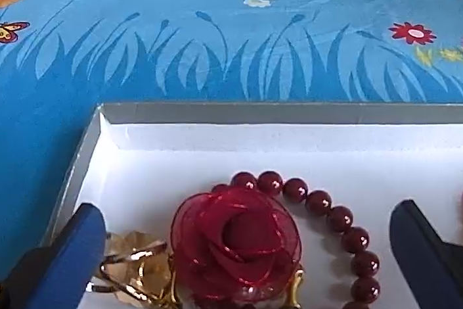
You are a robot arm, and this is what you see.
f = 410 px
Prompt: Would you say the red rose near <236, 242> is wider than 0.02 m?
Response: Yep

